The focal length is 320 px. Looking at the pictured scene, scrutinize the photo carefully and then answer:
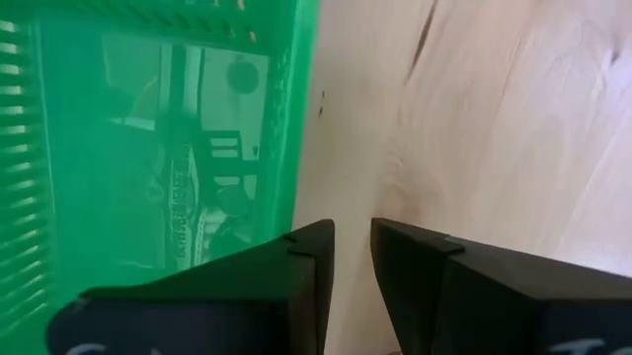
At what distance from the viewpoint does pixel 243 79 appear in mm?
138

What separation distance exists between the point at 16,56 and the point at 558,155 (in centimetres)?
24.8

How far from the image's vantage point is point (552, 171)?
157 mm

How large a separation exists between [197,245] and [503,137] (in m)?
0.156

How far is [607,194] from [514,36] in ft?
0.319

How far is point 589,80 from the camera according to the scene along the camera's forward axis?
0.146 m

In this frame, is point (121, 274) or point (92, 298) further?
point (121, 274)

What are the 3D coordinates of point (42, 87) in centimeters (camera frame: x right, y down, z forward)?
(-12.2, -4.1, 13.9)

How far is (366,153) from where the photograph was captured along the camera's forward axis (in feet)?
0.489

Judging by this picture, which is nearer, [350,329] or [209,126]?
[209,126]

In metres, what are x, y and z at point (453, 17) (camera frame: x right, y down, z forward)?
(0.058, -0.070, 0.135)

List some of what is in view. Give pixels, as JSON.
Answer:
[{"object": "green wall", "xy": [286, 117]}]

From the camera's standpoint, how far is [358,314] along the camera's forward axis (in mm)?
172

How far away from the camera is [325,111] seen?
0.469ft

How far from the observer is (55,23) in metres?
0.133

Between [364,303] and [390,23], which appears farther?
[364,303]

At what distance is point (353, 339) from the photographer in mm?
177
